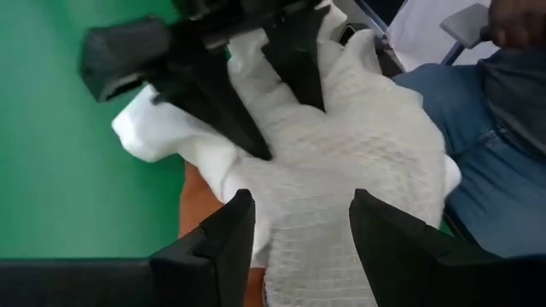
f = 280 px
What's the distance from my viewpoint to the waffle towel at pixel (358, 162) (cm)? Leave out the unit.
17.4
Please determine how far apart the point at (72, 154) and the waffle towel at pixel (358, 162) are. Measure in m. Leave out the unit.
0.211
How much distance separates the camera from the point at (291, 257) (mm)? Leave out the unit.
150
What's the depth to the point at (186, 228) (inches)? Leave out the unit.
7.3
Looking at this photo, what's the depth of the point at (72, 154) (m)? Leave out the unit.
0.210
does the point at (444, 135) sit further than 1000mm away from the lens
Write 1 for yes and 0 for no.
0
